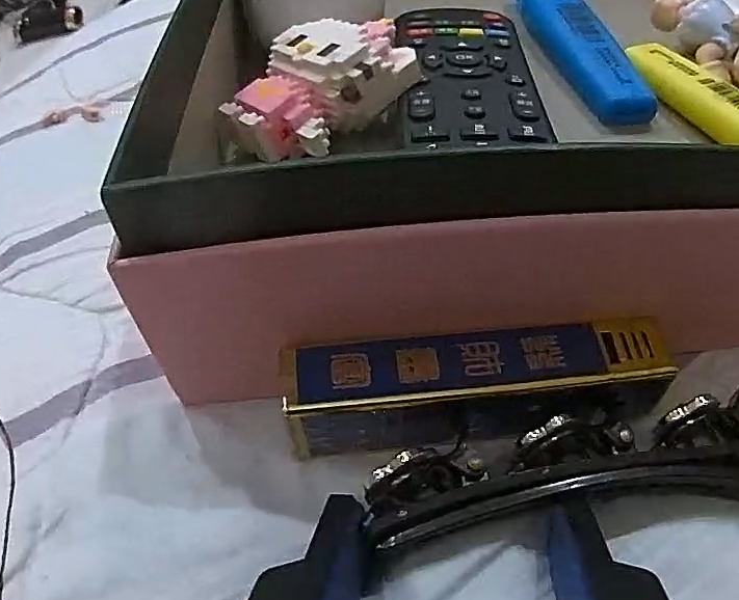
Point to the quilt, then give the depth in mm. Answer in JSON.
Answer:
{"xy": [51, 311], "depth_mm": 156}

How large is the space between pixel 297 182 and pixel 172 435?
6.5 cm

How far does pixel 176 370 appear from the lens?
12.8 cm

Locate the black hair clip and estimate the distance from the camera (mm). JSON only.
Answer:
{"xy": [591, 483], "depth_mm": 112}

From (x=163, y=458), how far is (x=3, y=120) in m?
0.18

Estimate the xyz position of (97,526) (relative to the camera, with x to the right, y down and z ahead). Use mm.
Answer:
(-57, 45, 117)

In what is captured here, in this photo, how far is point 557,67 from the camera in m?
0.22

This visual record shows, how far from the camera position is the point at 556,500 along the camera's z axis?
0.11 metres

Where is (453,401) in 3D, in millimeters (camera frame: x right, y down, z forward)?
(15, 19, 117)

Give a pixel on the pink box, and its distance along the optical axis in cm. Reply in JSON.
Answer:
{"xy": [571, 280], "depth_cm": 11.6}

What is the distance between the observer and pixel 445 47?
200 mm

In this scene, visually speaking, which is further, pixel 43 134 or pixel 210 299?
pixel 43 134

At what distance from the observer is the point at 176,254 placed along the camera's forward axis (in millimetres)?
106

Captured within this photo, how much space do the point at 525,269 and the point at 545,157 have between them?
0.02 meters

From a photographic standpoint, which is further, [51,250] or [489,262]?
[51,250]

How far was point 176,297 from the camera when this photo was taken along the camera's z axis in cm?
11.3

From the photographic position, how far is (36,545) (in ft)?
0.38

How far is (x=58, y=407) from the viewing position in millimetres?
136

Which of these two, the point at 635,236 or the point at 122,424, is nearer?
the point at 635,236

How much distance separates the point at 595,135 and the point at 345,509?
0.464ft
